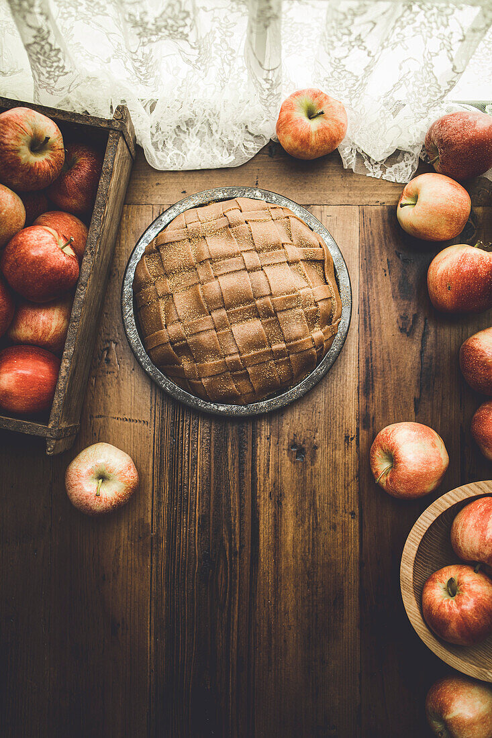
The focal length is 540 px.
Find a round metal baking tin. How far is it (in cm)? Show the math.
Location: (134, 329)
Endpoints: (172, 206), (296, 399)
Apparent size = √((296 - 172)² + (399 - 206)²) = 229 px
Actual size ≈ 25.3 cm
Depth = focal length · actual size / apparent size = 540 · 25.3 / 229 = 59.7 cm
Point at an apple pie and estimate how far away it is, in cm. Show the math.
Location: (236, 300)
Endpoints: (140, 324), (334, 275)
Apparent size = √((334 - 140)² + (324 - 275)²) = 200 px
Actual size ≈ 19.6 cm
Depth = focal length · actual size / apparent size = 540 · 19.6 / 200 = 52.9 cm
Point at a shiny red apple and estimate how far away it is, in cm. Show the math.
Location: (409, 459)
Endpoints: (371, 450), (446, 469)
Apparent size = √((446 - 371)² + (469 - 450)²) = 77 px
Actual size ≈ 8.3 cm
Depth = focal length · actual size / apparent size = 540 · 8.3 / 77 = 58.2 cm
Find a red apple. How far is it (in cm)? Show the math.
Location: (101, 479)
Endpoints: (70, 500), (131, 459)
Apparent size = √((131 - 70)² + (500 - 459)²) = 73 px
Actual size ≈ 7.9 cm
Depth = focal length · actual size / apparent size = 540 · 7.9 / 73 = 58.4 cm
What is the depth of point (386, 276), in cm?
62.6
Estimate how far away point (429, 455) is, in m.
0.574
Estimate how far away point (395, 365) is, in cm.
62.5
